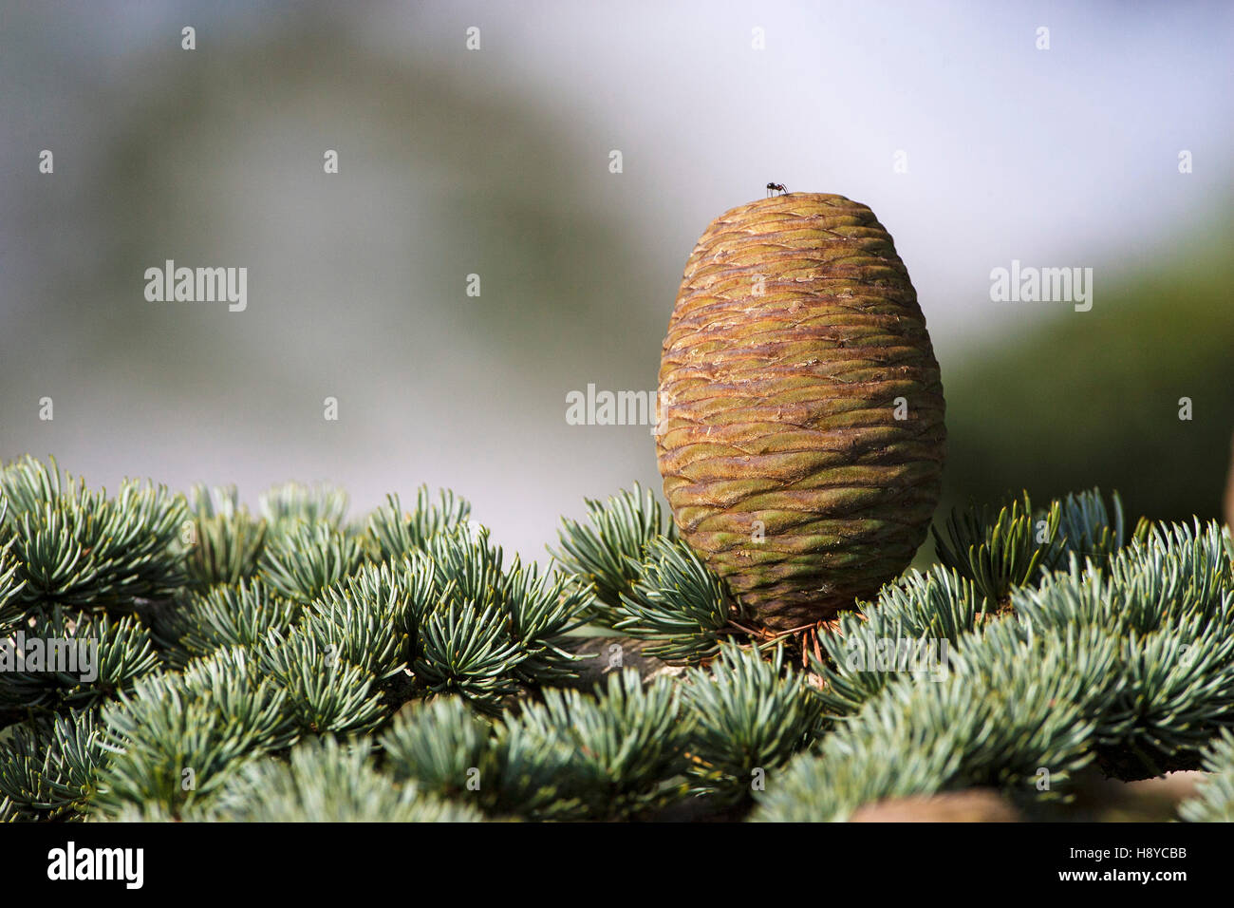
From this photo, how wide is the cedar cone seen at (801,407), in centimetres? Roughly 5.2 cm.
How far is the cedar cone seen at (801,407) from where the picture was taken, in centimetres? Roughly 22.3 cm.
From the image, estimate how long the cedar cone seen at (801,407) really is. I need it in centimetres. Roughly 8.0 cm.
